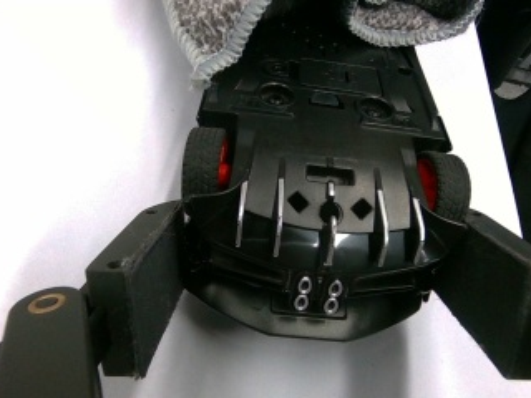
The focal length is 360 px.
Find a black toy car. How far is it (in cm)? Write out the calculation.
Pixel: (327, 188)
Edges: (187, 141), (463, 231)
Size in pixels = √((463 - 187)² + (231 - 141)²) = 290 px
Physical size ≈ 6.3 cm
Depth = focal length · physical size / size in pixels = 360 · 6.3 / 290 = 7.8 cm
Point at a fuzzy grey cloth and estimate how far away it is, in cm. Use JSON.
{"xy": [213, 24], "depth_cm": 10.1}
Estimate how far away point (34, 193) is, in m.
0.118
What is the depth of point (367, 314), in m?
0.079
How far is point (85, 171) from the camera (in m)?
0.123
